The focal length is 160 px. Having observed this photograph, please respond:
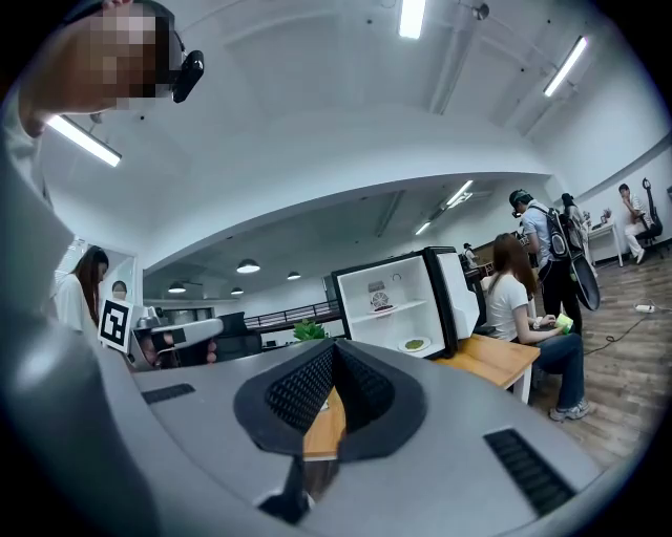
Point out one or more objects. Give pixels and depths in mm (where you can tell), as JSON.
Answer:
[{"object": "green plate", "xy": [416, 344], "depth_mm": 654}, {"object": "fridge", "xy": [347, 288]}]

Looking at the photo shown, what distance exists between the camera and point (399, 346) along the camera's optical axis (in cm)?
68.8

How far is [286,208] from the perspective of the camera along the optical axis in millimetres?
1634

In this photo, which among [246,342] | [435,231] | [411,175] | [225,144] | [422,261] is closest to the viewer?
[422,261]

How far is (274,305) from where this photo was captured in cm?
561.8

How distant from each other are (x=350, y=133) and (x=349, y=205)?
1.695 metres

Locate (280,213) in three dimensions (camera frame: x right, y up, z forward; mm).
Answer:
(-624, 581, 1696)

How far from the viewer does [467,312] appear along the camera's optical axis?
26.57 inches

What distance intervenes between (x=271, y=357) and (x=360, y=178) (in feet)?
6.067

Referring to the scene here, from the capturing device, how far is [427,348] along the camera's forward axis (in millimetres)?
593

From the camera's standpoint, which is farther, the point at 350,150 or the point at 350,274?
the point at 350,150

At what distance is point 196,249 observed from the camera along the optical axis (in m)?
1.834

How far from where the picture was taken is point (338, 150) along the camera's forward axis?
1.706 m

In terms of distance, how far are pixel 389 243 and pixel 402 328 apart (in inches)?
192.85

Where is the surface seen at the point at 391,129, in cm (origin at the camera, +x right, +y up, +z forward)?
(75.6, 186.4, 173.1)

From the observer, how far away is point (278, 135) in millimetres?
1764

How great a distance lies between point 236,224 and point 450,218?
5.878 m

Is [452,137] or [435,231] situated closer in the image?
[452,137]
